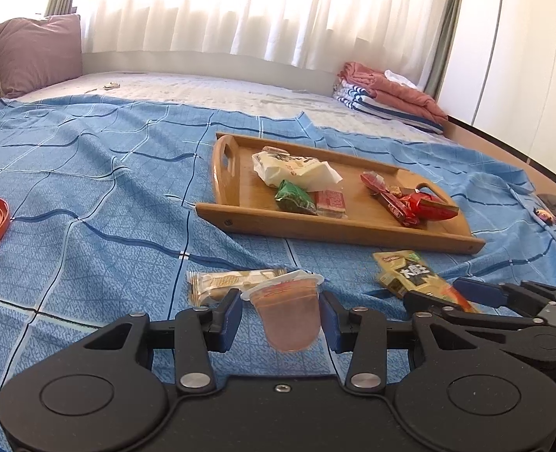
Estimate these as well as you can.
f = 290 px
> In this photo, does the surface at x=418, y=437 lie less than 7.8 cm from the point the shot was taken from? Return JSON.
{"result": true}
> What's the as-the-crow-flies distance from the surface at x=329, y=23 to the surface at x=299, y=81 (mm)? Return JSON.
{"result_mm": 405}
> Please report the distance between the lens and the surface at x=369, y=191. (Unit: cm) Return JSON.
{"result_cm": 42.1}
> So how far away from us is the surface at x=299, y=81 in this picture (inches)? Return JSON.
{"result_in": 60.9}
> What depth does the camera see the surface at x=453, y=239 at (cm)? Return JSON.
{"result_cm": 32.1}
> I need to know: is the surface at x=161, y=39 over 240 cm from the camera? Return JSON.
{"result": false}
